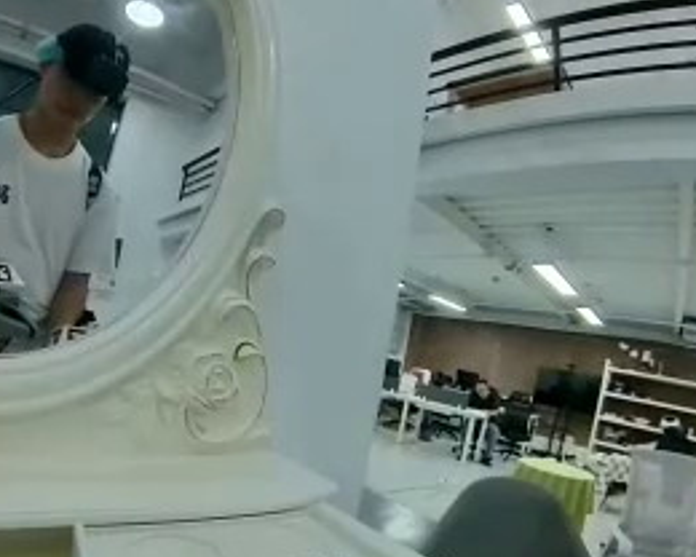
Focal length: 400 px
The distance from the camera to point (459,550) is 71 cm.
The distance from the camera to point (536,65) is 293 cm.
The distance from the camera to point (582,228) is 378 cm.
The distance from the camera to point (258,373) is 49 cm.
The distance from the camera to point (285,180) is 55 cm.
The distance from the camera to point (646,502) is 128 cm.
